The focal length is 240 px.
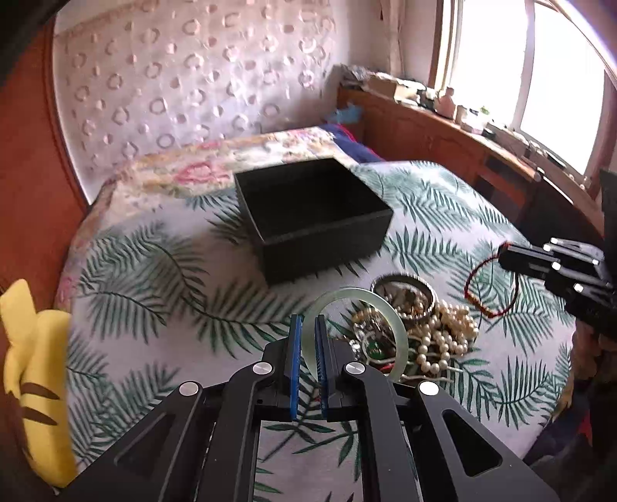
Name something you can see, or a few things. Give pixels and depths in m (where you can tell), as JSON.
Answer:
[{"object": "open black box", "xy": [312, 216], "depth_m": 0.283}, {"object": "silver bangle", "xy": [406, 279]}, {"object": "yellow plush toy", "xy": [35, 386]}, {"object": "wooden cabinet", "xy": [444, 139], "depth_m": 1.136}, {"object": "pale green jade bangle", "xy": [393, 321]}]

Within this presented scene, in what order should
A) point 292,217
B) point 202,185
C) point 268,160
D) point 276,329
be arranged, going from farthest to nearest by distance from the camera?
point 268,160 → point 202,185 → point 292,217 → point 276,329

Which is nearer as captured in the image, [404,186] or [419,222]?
[419,222]

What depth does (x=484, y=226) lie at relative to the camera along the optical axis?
30.7 centimetres

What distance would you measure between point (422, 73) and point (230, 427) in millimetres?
2280

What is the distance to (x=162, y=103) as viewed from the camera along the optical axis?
1.264 m

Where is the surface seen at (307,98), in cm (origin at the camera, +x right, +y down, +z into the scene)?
(-0.7, -146.2, 175.4)

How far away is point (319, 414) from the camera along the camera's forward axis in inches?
5.69

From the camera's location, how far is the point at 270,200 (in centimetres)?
27.7

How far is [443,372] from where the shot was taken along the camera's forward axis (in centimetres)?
16.4

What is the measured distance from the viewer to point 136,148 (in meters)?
1.404

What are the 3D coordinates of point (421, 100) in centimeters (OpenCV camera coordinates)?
(87.2, -125.1, 136.3)

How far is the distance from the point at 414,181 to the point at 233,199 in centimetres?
30.2

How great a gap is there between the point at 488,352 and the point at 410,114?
1635mm

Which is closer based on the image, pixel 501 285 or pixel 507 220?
pixel 501 285

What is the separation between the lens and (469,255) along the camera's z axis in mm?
258

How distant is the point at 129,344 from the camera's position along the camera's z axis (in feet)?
0.534

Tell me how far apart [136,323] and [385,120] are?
188.9 cm
